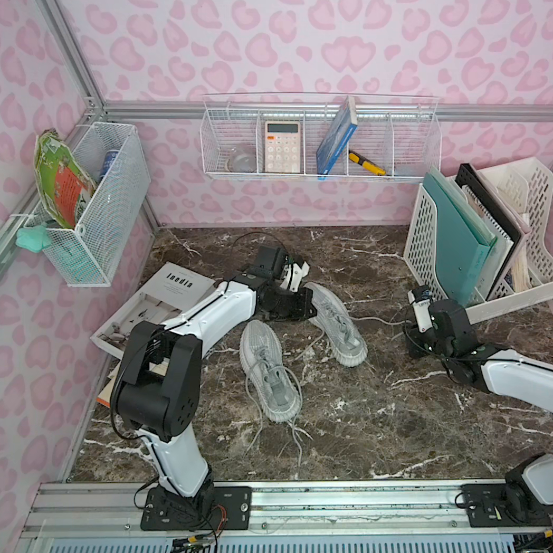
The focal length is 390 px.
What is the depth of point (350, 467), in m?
0.80
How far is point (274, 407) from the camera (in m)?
0.83
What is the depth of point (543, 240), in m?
1.05
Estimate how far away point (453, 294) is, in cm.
93.7
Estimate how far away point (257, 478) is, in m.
0.79
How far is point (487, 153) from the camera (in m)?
1.09
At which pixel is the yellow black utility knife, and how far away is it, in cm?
(371, 165), 99.3 cm
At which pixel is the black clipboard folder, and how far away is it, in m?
(467, 176), 0.910 m
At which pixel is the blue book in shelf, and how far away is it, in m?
(341, 130), 0.892 m
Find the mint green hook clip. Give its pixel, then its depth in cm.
(34, 239), 63.9 cm
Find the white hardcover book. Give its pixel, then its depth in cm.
(174, 286), 103.4 cm
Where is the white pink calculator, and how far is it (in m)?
(282, 140), 0.964 m
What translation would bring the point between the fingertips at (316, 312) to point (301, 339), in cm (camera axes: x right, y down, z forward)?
-3.9, 7.4, 6.0
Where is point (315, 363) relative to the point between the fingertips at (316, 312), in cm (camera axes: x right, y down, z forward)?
-0.3, 12.4, 1.7
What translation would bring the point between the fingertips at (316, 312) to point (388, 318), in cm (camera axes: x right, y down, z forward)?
18.4, 2.8, 9.5
